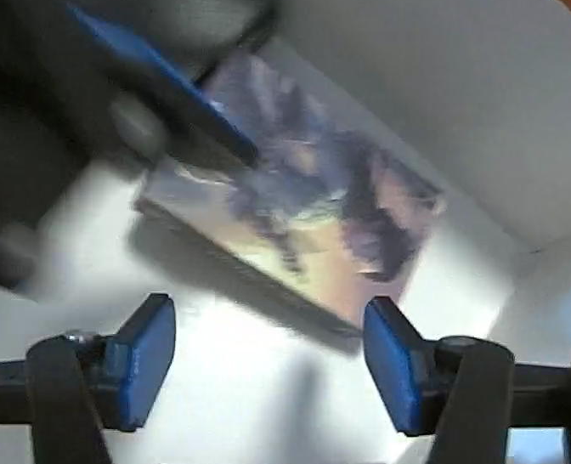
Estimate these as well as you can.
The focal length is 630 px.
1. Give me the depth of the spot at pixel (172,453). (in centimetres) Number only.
19.7
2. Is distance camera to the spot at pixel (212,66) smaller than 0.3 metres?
Yes
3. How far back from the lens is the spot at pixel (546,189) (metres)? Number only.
0.194
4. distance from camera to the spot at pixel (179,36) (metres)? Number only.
0.203
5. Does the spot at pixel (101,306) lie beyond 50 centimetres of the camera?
No
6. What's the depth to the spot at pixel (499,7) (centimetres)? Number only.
15.5
